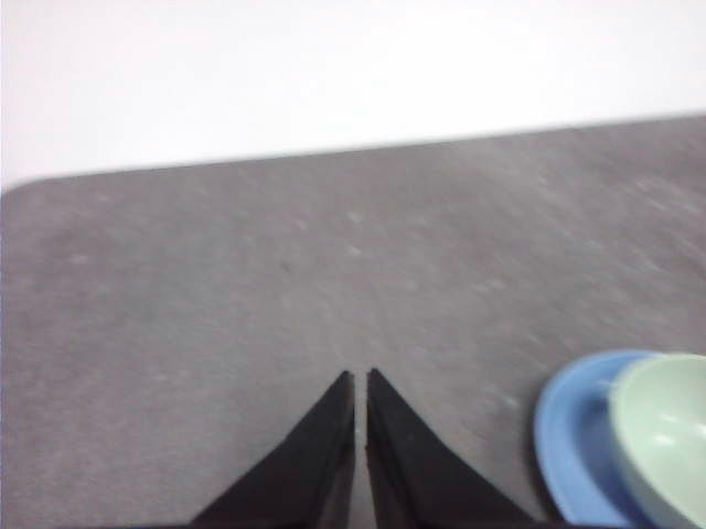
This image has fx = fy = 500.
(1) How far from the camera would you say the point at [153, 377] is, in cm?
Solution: Roughly 40.0 cm.
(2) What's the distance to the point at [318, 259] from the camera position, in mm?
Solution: Somewhere near 532 mm.
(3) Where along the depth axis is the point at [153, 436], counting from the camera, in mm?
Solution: Looks like 355 mm.
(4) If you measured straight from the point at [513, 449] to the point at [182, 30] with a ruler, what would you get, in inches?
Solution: Approximately 23.2 in.
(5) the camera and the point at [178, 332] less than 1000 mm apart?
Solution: yes
